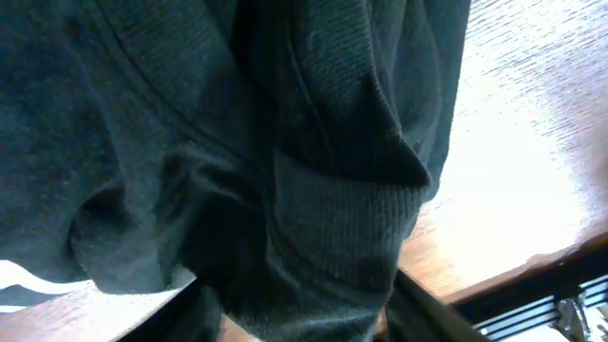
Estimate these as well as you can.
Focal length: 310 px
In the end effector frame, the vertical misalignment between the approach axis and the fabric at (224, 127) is four centimetres up.
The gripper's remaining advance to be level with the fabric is three centimetres.
